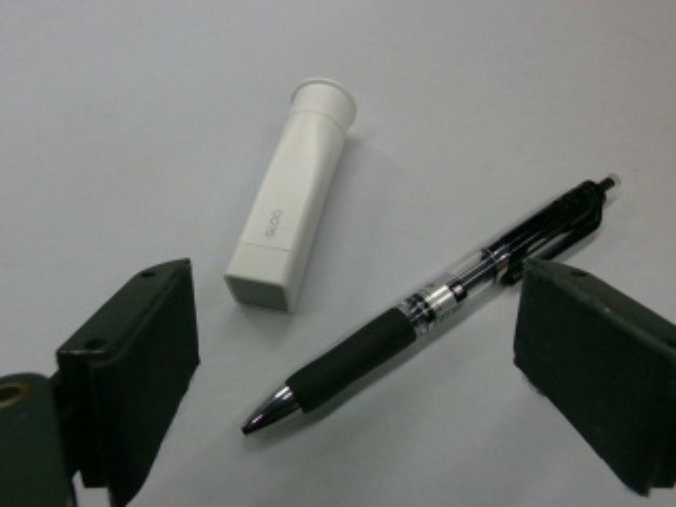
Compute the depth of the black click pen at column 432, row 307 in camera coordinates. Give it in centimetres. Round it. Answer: about 13 cm
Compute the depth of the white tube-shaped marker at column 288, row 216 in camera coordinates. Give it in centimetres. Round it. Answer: about 14 cm
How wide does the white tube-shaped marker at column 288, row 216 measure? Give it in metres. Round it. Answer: about 0.02 m
